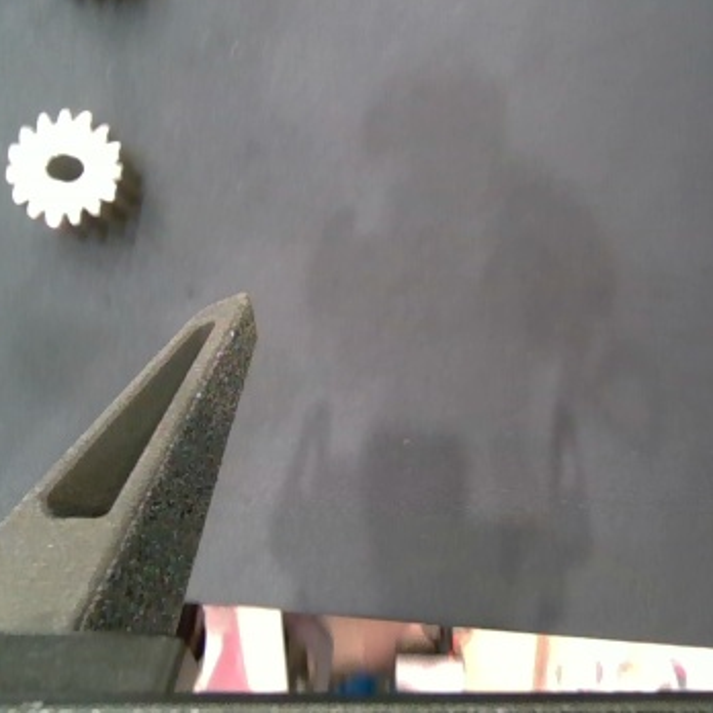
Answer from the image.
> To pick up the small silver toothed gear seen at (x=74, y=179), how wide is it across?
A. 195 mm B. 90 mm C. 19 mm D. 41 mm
D. 41 mm
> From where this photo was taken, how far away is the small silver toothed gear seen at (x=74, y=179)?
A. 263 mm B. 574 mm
A. 263 mm
